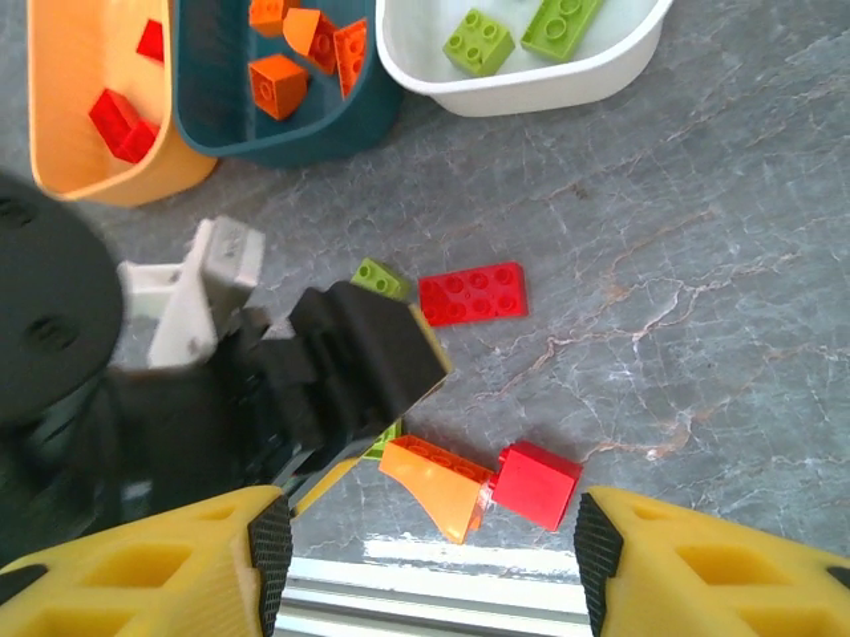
Which appears later when sweeping across the photo from left to right, the small square orange plastic brick at x=279, y=80 or the yellow-green lego at x=480, y=45?
1: the small square orange plastic brick 2: the yellow-green lego

2

Sliding the small square orange plastic brick at x=279, y=80 straight sideways in the image until it meets the yellow-green lego at x=480, y=45, which direction would it travel: right or left?
1: right 2: left

1

If this photo were mirrored side-to-side, on which side of centre would the dark teal shallow plastic tub at x=219, y=120 be: right or left?
1: left 2: right

2

In photo terms, if a rope tied to the dark teal shallow plastic tub at x=219, y=120 is pulled rightwards, does the dark teal shallow plastic tub at x=219, y=120 move away from the centre or toward the centre?
1: away from the centre 2: toward the centre

2

